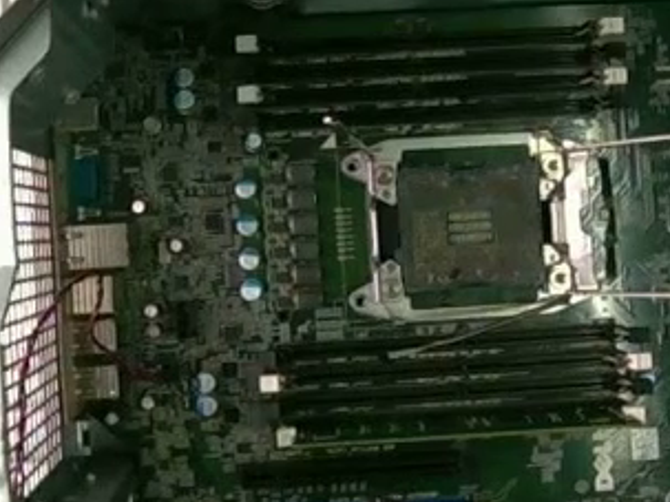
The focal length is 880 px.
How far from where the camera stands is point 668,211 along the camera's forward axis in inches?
14.72

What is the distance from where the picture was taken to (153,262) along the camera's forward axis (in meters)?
0.358

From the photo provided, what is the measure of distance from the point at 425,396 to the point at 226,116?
5.56 inches

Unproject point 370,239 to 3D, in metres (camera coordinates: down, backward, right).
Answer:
(-0.005, -0.360, 0.014)

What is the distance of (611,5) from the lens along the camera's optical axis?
1.211 feet

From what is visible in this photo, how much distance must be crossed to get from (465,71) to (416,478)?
0.554ft

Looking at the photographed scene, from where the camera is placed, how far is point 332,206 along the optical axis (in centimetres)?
36.2

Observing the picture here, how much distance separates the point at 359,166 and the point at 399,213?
0.025m

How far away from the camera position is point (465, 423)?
0.366 meters

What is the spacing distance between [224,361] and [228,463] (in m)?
0.042

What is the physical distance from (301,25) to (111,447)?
0.622 feet

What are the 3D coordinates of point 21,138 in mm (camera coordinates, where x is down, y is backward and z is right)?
(-31, -237, -87)

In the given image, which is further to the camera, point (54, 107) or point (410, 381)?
point (410, 381)

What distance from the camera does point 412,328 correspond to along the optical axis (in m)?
0.366

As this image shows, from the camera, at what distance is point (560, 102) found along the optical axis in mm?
366

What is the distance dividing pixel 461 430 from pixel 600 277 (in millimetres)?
85

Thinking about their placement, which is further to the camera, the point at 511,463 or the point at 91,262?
the point at 511,463

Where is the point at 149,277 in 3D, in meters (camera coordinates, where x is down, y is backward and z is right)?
(0.011, -0.357, -0.076)

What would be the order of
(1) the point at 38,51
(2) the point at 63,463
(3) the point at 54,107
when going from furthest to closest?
(2) the point at 63,463, (3) the point at 54,107, (1) the point at 38,51

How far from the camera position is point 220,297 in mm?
360

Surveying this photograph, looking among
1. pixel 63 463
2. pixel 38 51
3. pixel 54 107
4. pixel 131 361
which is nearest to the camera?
pixel 38 51

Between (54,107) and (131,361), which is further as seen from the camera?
(131,361)

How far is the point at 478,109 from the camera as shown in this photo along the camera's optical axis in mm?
364
